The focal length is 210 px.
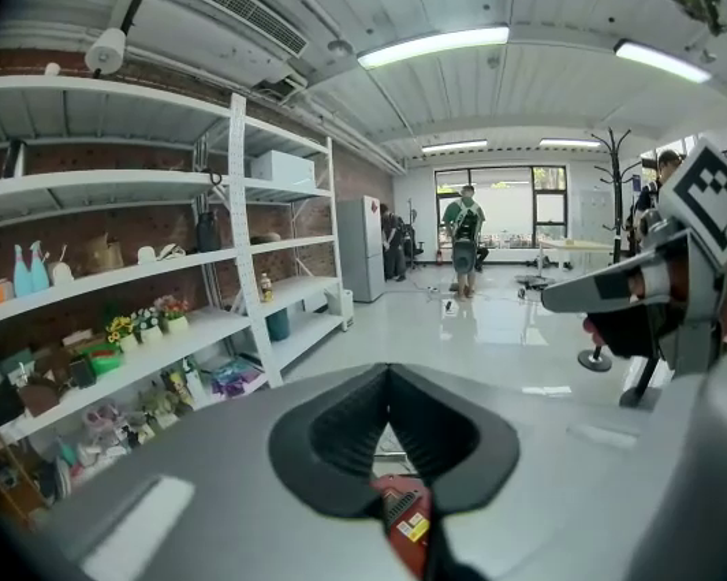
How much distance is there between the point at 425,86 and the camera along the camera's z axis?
5.606 feet

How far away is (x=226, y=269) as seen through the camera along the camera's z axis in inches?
60.85

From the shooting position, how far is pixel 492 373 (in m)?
1.212

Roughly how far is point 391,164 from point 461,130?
5.681 feet

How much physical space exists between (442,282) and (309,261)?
227.6 cm

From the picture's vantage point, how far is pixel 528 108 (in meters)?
1.737

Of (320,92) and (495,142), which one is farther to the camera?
(495,142)

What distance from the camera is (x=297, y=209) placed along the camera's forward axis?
2.082m

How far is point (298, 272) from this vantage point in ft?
7.310

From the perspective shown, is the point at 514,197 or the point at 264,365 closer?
the point at 264,365

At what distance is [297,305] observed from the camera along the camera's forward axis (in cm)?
224.8

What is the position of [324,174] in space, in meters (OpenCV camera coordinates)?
(-0.373, -1.040, 1.702)

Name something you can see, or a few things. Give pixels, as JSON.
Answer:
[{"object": "red vacuum", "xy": [403, 525]}]

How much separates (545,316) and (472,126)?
291.5 centimetres

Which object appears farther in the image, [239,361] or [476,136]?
[476,136]

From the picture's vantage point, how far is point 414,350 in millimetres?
1643

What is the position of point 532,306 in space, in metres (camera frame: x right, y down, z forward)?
(1.997, 0.238, 2.008)

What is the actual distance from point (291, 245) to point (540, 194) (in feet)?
18.102
